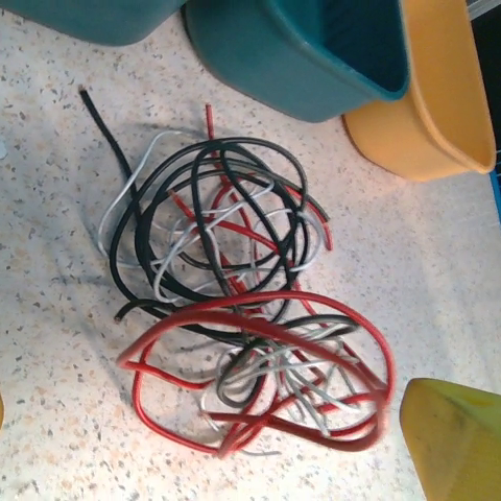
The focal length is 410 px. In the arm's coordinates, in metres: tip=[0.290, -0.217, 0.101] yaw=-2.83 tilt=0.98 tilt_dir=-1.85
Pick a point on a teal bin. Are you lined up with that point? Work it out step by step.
Teal bin: at (311, 57)
Going straight down, the gripper lands at: (55, 385)
Offset right in the image ≈ 0.095 m
Offset up in the image ≈ 0.165 m
Image right, in the arm's axes = (cos(yaw), sin(yaw)) = (cos(-2.83), sin(-2.83)) = (-0.952, -0.307)
Image up, in the arm's axes = (-sin(yaw), cos(yaw)) = (0.307, -0.952)
Move = offset right · image right + offset up · image up = 0.095 · (-0.952, -0.307) + 0.165 · (0.307, -0.952) = (-0.040, -0.186) m
New position = tip + move = (0.290, -0.217) + (-0.040, -0.186) = (0.250, -0.403) m
Distance to move = √((-0.040)² + (-0.186)²) = 0.190 m
Lined up (within 0.02 m)? 0.190 ≥ 0.02, so no
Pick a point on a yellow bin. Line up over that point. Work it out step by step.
Yellow bin: at (431, 135)
Going straight down, the gripper lands at: (55, 385)
Offset right in the image ≈ 0.233 m
Offset up in the image ≈ 0.171 m
Image right, in the arm's axes = (cos(yaw), sin(yaw)) = (cos(-2.83), sin(-2.83)) = (-0.952, -0.307)
Image up, in the arm's axes = (-sin(yaw), cos(yaw)) = (0.307, -0.952)
Move = offset right · image right + offset up · image up = 0.233 · (-0.952, -0.307) + 0.171 · (0.307, -0.952) = (-0.169, -0.234) m
New position = tip + move = (0.290, -0.217) + (-0.169, -0.234) = (0.121, -0.451) m
Distance to move = √((-0.169)² + (-0.234)²) = 0.289 m
Lined up before moving (within 0.02 m)? 0.289 ≥ 0.02, so no
